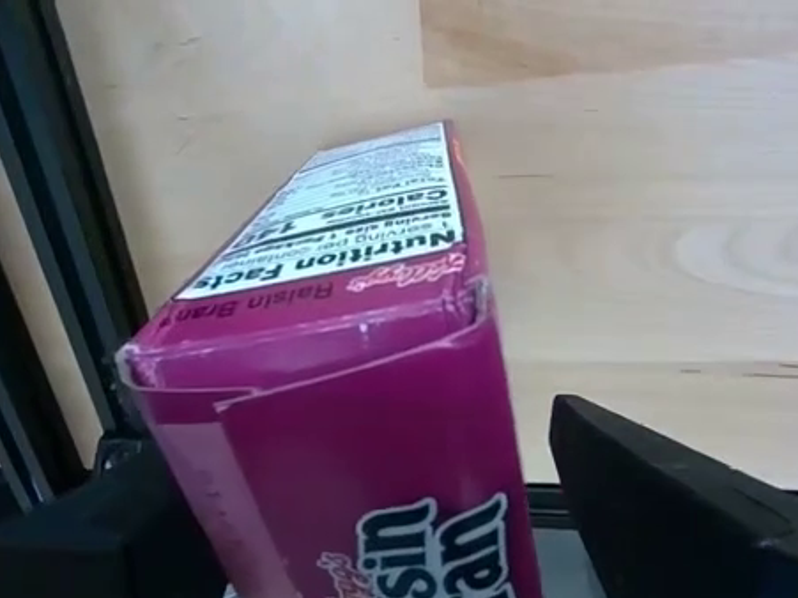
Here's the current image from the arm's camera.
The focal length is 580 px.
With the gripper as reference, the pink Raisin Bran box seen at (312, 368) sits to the left.
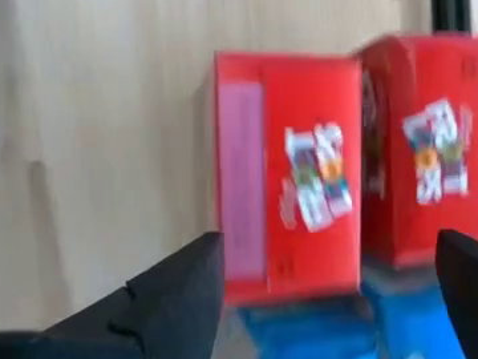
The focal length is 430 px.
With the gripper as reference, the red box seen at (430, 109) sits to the right.
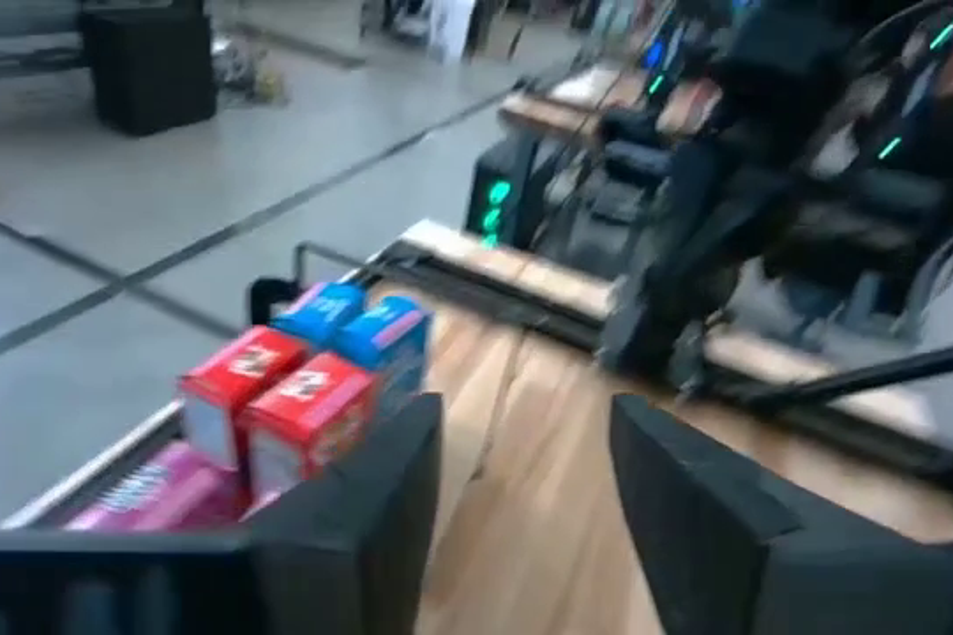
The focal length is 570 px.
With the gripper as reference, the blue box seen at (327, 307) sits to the left.
